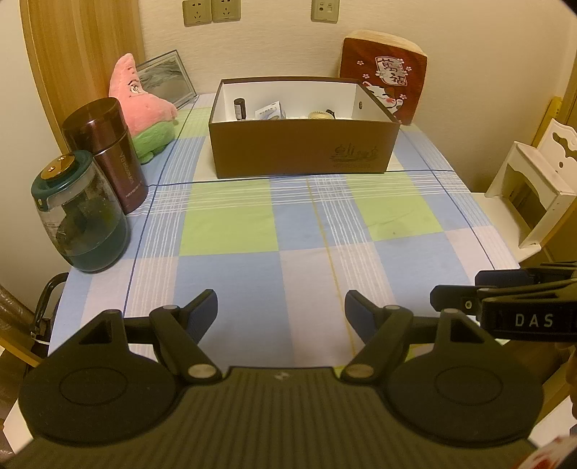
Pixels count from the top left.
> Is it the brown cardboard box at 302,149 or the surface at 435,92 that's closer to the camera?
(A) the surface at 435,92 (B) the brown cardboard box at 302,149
(B) the brown cardboard box at 302,149
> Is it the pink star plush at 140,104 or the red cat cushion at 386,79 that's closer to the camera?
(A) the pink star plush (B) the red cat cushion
(A) the pink star plush
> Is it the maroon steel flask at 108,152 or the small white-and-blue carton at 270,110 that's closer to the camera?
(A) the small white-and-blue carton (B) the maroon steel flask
(B) the maroon steel flask
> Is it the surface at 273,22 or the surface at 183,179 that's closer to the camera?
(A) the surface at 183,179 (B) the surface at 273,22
(A) the surface at 183,179
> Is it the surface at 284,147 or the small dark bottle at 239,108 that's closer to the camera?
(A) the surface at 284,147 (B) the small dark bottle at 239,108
(A) the surface at 284,147
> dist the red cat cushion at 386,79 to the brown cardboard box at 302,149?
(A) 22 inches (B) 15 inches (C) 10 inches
(B) 15 inches
